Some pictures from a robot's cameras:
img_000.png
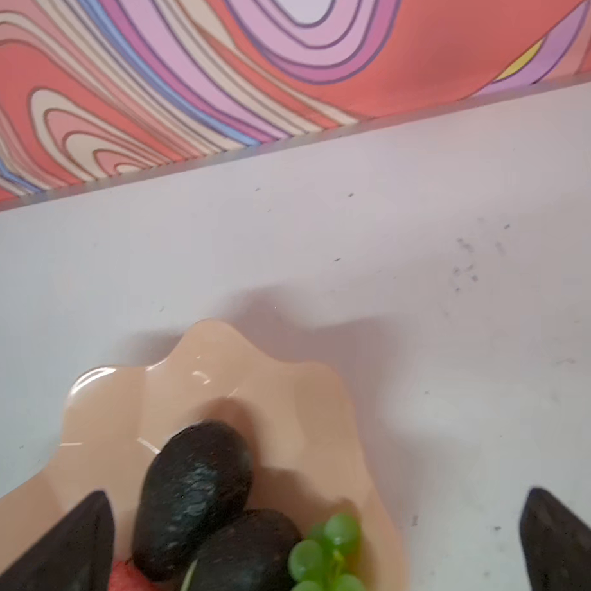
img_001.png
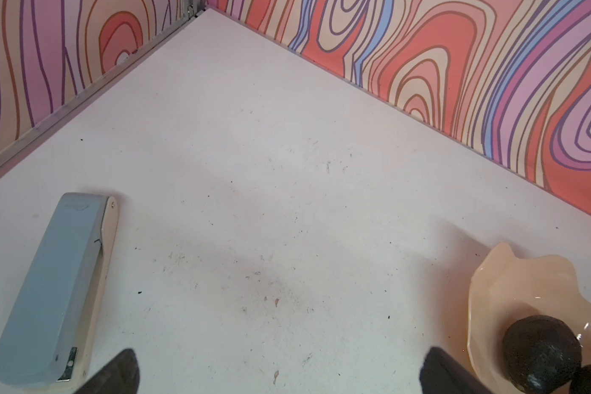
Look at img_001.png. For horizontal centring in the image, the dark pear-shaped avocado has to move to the left.
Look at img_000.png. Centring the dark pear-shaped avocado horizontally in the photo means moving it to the right.
